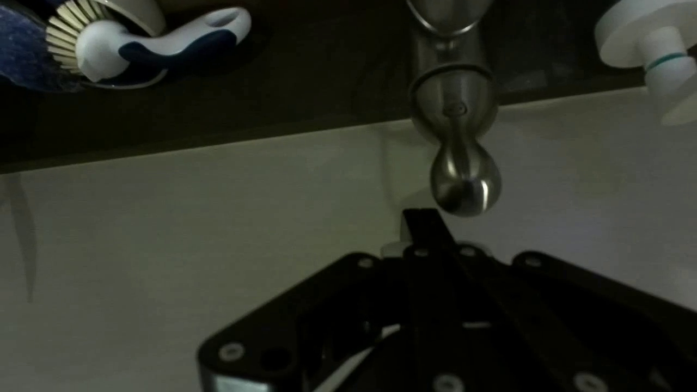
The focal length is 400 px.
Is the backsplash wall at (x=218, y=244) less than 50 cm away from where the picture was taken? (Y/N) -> Y
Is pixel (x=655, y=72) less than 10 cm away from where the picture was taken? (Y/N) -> N
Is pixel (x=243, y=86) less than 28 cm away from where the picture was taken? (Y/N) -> N
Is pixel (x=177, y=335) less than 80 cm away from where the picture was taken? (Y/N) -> Y
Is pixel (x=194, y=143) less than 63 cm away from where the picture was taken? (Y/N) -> Y
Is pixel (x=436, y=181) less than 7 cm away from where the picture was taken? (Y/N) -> N
